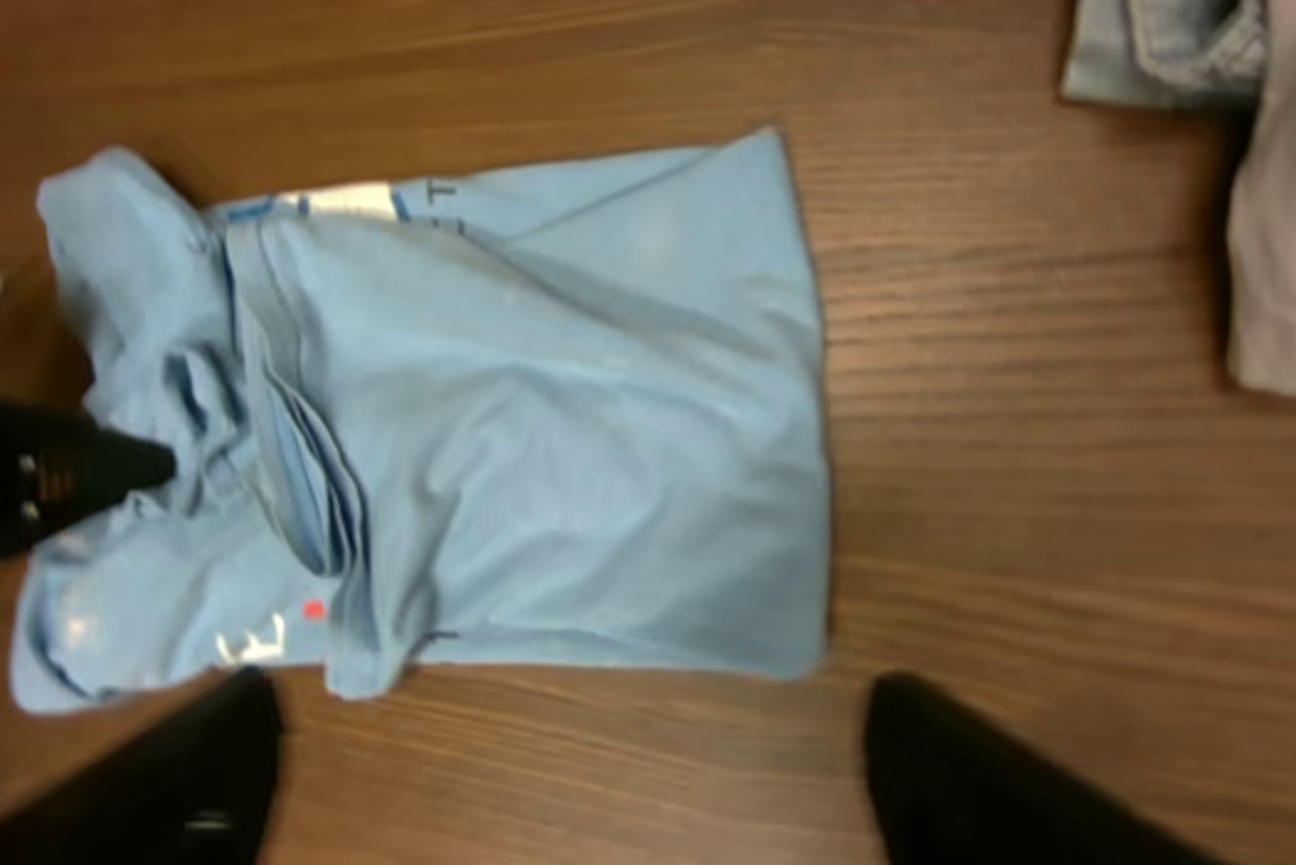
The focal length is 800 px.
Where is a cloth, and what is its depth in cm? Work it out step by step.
Pixel: (471, 383)
Endpoints: (408, 184), (423, 662)
Apparent size = sqrt((423 - 408)**2 + (662 - 184)**2) = 478 px
Real size ~ 21.7 cm
Depth = focal length * real size / apparent size = 800 * 21.7 / 478 = 36.3 cm
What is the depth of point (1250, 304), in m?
0.242
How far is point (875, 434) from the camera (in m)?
0.306
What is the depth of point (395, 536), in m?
0.354
